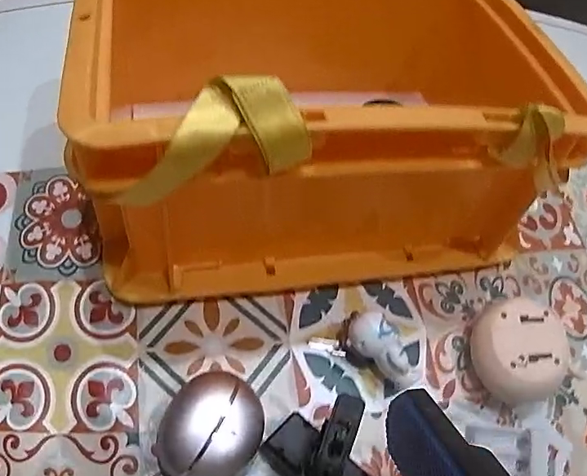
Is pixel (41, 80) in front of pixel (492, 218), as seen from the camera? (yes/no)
no
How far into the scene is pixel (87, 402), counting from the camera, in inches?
roughly 10.1 inches
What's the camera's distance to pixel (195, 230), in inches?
roughly 10.2 inches
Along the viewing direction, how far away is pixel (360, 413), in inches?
roughly 9.2 inches
